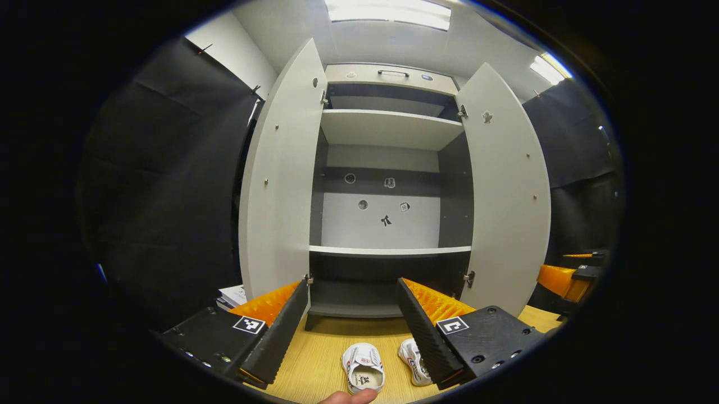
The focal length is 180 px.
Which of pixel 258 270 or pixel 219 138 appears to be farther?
pixel 219 138

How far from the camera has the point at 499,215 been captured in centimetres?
29.1

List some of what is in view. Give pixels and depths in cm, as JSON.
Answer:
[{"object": "grey shoe cabinet", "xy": [387, 129], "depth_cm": 52.7}]

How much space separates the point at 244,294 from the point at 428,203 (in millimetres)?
744

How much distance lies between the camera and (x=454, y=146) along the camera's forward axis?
1.709 ft

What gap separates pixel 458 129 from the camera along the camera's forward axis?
0.444m

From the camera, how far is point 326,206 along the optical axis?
2.180 feet

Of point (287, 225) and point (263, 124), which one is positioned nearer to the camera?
point (263, 124)

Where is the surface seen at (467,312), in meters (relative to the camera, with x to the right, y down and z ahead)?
(0.067, 0.076, 0.076)

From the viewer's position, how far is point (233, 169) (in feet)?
2.361

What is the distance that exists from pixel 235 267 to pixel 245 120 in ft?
2.904

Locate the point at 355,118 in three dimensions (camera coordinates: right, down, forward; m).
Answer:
(-0.006, -0.280, 0.462)

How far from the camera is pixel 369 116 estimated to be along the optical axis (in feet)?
1.465

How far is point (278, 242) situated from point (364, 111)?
0.421 metres

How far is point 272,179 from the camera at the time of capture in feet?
0.732

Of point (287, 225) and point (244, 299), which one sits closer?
point (287, 225)

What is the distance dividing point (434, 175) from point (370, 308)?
1.955ft

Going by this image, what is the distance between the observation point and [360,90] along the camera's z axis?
0.477 meters
